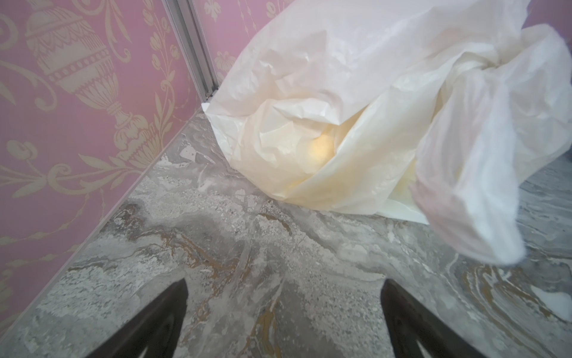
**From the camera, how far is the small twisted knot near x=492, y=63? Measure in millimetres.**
Around 109 millimetres.

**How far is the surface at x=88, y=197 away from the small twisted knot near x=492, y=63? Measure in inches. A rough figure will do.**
Around 15 inches.

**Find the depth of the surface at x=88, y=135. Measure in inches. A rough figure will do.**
Around 10 inches.

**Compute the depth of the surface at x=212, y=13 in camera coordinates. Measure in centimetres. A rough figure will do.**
Around 38 centimetres.

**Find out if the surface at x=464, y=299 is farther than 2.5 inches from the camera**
Yes.

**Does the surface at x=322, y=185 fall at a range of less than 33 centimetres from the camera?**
Yes.

